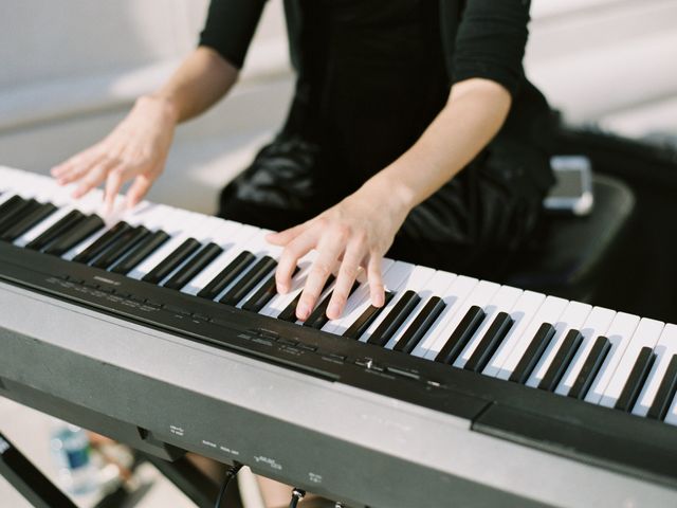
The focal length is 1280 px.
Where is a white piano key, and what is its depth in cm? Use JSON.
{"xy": [129, 217], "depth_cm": 162.2}
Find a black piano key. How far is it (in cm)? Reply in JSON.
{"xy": [636, 380], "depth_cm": 130.2}
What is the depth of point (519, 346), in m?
1.360
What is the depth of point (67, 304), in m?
1.435
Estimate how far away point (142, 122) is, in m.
1.764
